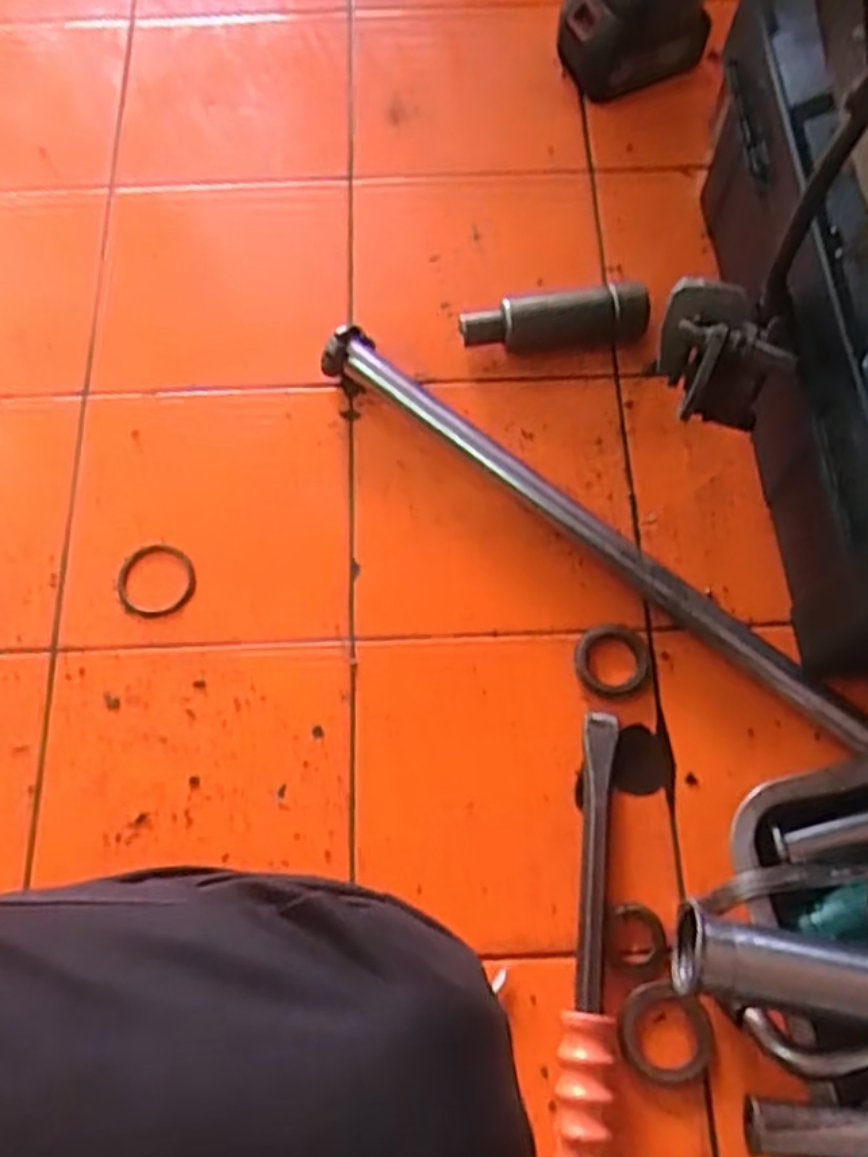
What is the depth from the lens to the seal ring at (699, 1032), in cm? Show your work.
Opposite edges: (665, 979), (666, 1087)
True size parallel to the image plane ≈ 6.2 cm
Size in pixels = sqrt((666 - 665)^2 + (1087 - 979)^2) = 108 px
Focal length ≈ 890 px
Depth = focal length * true size / size in pixels = 890 * 6.2 / 108 = 51.1 cm
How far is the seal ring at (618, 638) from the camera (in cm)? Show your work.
Opposite edges: (573, 662), (650, 662)
True size parallel to the image plane ≈ 5.1 cm
Size in pixels = 650 - 573 = 77 px
Depth = focal length * true size / size in pixels = 890 * 5.1 / 77 = 58.9 cm
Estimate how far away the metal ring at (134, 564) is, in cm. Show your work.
Opposite edges: (116, 582), (196, 582)
True size parallel to the image plane ≈ 5.6 cm
Size in pixels = 196 - 116 = 80 px
Depth = focal length * true size / size in pixels = 890 * 5.6 / 80 = 62.3 cm
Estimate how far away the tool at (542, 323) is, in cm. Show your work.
Opposite edges: (459, 334), (650, 310)
True size parallel to the image plane ≈ 14.5 cm
Size in pixels = sqrt((650 - 459)^2 + (334 - 310)^2) = 193 px
Depth = focal length * true size / size in pixels = 890 * 14.5 / 193 = 66.9 cm
